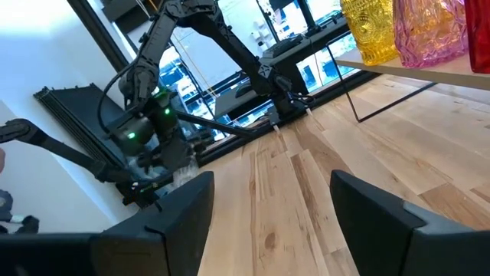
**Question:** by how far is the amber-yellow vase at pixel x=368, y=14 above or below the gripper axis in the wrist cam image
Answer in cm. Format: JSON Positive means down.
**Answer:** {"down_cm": -9.3}

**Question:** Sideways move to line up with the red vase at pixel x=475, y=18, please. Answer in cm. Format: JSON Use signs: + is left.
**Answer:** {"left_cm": -14.2}

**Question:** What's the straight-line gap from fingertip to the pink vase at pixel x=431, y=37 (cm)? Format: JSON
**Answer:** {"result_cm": 22.4}

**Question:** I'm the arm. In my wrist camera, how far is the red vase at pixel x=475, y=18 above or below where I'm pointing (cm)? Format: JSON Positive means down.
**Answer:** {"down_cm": -7.3}

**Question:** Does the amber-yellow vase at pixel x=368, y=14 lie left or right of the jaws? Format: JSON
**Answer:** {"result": "right"}

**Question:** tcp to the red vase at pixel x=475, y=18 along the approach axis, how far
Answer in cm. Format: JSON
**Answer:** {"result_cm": 8.9}

